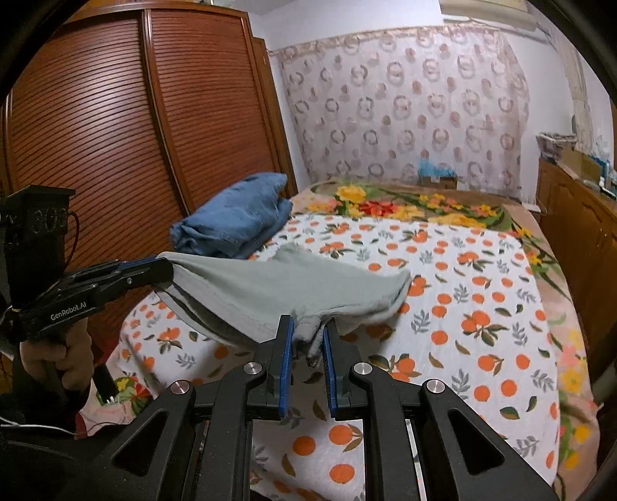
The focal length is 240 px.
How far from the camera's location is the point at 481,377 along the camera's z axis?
18.2cm

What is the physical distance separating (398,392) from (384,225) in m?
0.448

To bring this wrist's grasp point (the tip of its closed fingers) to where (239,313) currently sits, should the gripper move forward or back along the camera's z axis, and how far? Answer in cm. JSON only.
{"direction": "forward", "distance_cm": 4.1}

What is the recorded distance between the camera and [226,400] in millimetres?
61

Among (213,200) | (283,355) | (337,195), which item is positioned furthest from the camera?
(337,195)

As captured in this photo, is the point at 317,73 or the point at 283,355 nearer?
the point at 283,355

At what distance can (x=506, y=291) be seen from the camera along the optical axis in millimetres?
259

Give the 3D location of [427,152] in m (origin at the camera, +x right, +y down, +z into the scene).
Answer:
(0.994, -0.930, 1.652)

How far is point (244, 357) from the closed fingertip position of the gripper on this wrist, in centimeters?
19.0

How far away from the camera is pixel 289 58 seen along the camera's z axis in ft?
5.399

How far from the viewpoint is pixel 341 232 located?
1.601 ft

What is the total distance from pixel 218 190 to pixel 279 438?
109.6 centimetres

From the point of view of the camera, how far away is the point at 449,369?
0.669ft

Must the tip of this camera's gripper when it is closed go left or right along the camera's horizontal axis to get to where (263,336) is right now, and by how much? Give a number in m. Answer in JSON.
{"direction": "left", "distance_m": 0.030}

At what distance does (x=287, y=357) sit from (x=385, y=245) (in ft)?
1.229

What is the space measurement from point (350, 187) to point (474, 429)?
1.495m

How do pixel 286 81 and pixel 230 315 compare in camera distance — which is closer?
pixel 230 315

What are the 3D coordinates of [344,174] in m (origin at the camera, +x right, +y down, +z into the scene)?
(0.355, -0.856, 2.136)

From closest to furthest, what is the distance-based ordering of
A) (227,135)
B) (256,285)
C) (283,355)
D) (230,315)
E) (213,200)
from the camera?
1. (283,355)
2. (230,315)
3. (256,285)
4. (213,200)
5. (227,135)

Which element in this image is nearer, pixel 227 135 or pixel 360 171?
pixel 227 135

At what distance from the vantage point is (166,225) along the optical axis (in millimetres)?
883

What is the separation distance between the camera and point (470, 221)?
91.0cm

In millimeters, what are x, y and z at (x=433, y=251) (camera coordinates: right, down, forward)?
(219, -24, 375)

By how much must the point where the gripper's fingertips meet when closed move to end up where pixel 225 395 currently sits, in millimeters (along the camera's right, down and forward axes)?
(-26, 3, -66)

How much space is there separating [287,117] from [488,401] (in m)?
2.453

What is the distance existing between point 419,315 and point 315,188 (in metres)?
1.331

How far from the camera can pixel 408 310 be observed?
28.5 cm
